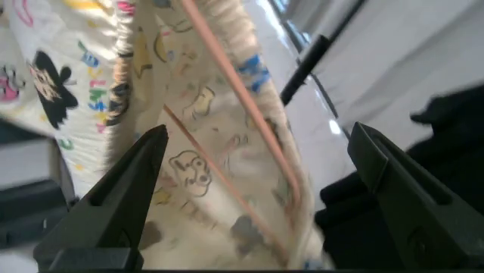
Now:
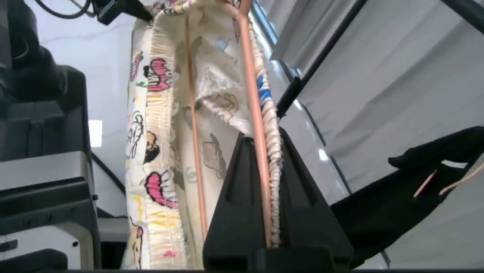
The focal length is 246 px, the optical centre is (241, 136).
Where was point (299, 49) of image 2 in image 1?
[307, 10]
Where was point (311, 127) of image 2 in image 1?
[321, 98]
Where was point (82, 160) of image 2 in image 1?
[51, 154]
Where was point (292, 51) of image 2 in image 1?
[302, 11]
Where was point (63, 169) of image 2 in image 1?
[23, 169]
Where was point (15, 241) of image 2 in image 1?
out of view
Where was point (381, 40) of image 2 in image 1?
out of view
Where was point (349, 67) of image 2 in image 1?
[367, 28]
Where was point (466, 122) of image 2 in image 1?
out of view
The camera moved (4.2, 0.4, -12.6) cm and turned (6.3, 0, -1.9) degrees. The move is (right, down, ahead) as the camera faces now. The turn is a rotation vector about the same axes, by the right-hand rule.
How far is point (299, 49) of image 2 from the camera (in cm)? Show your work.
Match in image 1: (307, 10)
Lens distortion: small
Without the rotation = (307, 10) rotated by (-6.3, 0, 1.9) degrees = (307, 45)
Shift in x = 307 − 299 = 8 px, too small to triangulate
Depth by eye ≈ 194.2 cm
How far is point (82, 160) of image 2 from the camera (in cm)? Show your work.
Match in image 1: (51, 154)
Lens distortion: small
Without the rotation = (51, 154) rotated by (-6.3, 0, 1.9) degrees = (48, 175)
Shift in x = 48 − 82 = -34 px
Pixels from centre = 48 − 241 = -193 px
Depth = (focal length × move right − pixels from centre × move ahead) ÷ shift = (246 × 4.2 − (-193) × (-12.6)) ÷ (-34) = (1033.2 − 2431.8) ÷ (-34) = -1398.6 ÷ (-34) = 41.1 cm
